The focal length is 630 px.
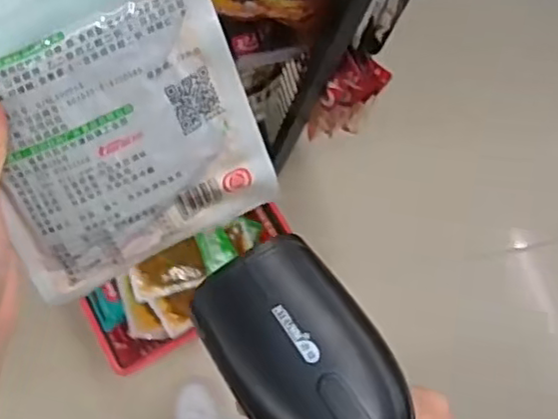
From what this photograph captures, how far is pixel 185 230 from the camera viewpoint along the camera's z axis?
13.70 inches

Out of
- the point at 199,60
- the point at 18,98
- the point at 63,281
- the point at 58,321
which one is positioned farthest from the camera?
the point at 58,321

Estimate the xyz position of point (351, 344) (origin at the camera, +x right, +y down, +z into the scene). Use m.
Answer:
(0.028, 0.056, 0.289)

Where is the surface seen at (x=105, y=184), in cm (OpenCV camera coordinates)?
(-8.7, -1.2, 30.7)

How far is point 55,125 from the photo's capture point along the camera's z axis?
0.282 meters

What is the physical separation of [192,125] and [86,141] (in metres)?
0.053

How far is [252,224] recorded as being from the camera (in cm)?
130.9

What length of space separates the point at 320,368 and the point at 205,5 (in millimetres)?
167

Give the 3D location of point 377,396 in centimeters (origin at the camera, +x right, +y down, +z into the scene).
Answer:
(3.7, 7.4, 28.0)

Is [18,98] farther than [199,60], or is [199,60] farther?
[199,60]

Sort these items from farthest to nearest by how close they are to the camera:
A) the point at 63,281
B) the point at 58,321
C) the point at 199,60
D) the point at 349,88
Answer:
the point at 58,321, the point at 349,88, the point at 63,281, the point at 199,60

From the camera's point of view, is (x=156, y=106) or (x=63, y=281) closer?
(x=156, y=106)

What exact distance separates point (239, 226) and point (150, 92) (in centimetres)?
104.0

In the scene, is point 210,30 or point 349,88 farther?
point 349,88

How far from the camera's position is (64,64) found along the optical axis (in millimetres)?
270

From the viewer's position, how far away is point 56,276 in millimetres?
333

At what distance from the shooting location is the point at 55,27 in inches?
10.36

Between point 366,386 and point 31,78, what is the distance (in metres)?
0.195

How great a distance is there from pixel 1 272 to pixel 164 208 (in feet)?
0.293

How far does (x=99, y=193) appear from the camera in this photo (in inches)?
12.16

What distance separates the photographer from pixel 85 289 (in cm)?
34.3

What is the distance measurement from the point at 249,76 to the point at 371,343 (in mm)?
877

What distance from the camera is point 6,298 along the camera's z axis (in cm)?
29.1
